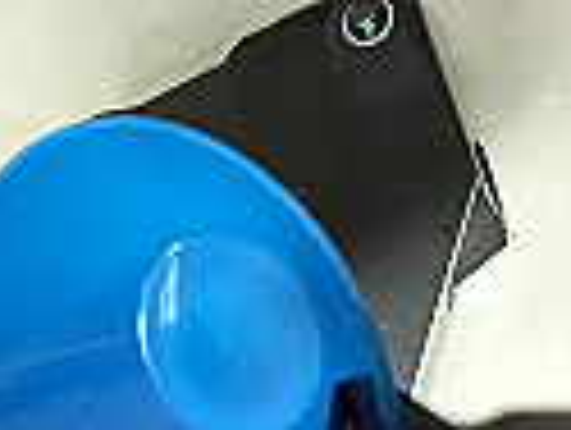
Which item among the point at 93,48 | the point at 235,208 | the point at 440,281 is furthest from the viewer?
the point at 93,48

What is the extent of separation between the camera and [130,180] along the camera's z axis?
0.549 feet

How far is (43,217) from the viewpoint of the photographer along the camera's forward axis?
0.556 feet

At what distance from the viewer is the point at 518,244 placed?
2.065ft

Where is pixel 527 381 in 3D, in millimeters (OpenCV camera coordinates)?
(378, 261, 629)

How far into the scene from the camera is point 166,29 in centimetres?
86.0

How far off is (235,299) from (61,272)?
7.5cm

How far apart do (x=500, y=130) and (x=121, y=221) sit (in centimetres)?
62.7

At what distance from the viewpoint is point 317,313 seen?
157 mm

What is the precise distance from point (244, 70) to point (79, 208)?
1.160ft

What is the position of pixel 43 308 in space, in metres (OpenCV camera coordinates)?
(-0.103, 0.040, 0.179)

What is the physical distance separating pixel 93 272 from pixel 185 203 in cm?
5.5

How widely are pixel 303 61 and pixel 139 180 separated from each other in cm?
33.4

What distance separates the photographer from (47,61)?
0.986m

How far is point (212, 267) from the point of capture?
18.4 centimetres

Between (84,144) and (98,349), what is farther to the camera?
(98,349)

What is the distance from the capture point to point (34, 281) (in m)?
0.176

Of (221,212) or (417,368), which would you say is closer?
(221,212)

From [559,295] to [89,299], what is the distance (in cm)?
66.6

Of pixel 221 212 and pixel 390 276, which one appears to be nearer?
pixel 221 212

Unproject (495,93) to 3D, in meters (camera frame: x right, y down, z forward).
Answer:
(0.331, -0.191, 0.637)

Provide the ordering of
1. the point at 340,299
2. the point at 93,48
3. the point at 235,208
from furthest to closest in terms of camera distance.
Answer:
1. the point at 93,48
2. the point at 235,208
3. the point at 340,299

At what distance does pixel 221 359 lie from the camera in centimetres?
18.1
